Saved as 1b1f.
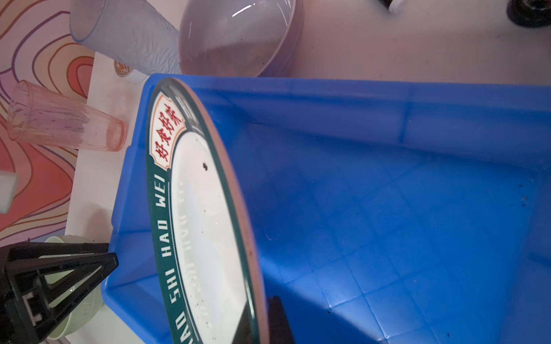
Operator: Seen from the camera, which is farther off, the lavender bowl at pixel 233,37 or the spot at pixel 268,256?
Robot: The lavender bowl at pixel 233,37.
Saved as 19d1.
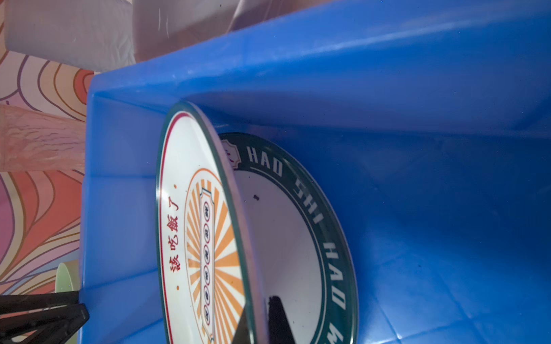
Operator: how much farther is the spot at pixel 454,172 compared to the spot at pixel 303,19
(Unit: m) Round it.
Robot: 0.05 metres.
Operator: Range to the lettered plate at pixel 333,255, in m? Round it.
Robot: 0.13 metres.
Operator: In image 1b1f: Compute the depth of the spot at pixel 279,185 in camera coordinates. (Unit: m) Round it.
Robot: 0.26 metres.
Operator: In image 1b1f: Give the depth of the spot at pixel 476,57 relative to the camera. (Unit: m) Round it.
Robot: 0.20 metres.
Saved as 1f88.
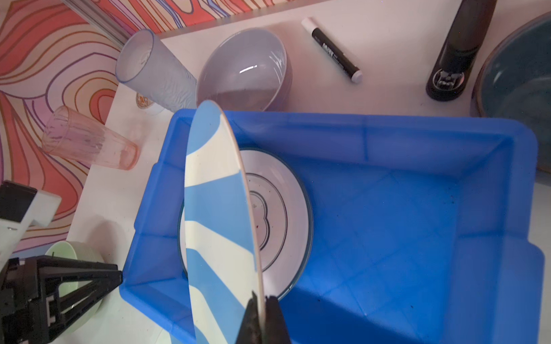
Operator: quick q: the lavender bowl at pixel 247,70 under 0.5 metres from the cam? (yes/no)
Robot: Yes.
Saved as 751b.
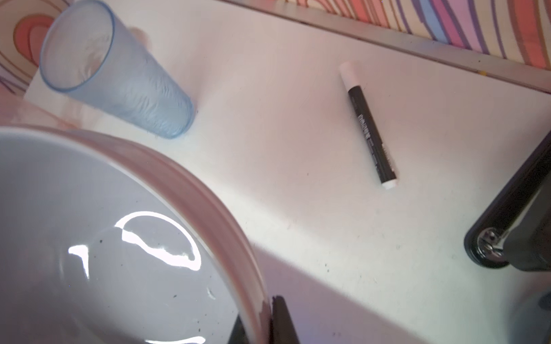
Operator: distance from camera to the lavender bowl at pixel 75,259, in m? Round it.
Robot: 0.11 metres.
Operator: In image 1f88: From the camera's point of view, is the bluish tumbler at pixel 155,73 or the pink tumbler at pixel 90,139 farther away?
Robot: The pink tumbler.
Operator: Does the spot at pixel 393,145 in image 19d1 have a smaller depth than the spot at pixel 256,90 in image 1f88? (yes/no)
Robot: Yes.
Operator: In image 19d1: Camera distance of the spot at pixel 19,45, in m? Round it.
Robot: 0.18 metres.
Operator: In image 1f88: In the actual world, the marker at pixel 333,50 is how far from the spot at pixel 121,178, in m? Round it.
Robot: 0.49 metres.
